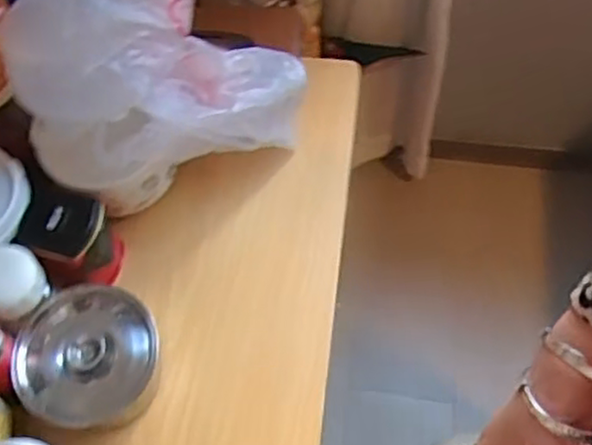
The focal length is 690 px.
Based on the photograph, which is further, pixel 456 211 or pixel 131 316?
pixel 456 211

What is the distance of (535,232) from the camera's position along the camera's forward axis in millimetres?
1284

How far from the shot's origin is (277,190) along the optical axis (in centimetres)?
75.8

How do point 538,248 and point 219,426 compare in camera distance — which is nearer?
point 219,426

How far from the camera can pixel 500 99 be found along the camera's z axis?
45.22 inches

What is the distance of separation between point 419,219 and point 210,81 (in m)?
0.700

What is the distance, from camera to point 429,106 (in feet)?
3.822

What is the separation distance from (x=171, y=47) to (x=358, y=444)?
754 millimetres

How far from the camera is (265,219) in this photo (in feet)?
2.480

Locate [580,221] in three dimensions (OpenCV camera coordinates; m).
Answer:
(0.512, -0.001, 1.276)

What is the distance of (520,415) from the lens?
1.475 ft

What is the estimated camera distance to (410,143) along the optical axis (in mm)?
1251

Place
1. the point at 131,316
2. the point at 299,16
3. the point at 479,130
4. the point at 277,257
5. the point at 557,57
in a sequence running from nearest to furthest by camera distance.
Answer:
the point at 131,316, the point at 277,257, the point at 299,16, the point at 557,57, the point at 479,130

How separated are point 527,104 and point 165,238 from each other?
0.707m

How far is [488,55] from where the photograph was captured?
105.0 centimetres

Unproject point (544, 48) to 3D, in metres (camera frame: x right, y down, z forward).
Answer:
(0.367, -0.256, 1.046)

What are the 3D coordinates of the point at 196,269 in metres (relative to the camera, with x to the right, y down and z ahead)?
(-0.105, 0.049, 0.722)

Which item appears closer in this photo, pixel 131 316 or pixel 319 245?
pixel 131 316

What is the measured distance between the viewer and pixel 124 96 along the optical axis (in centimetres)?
59.7

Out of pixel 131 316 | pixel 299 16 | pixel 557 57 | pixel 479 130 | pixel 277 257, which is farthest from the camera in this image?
pixel 479 130

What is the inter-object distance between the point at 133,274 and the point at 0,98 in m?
0.208

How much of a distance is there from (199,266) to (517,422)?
1.239 feet

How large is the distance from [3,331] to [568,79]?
90.6 cm
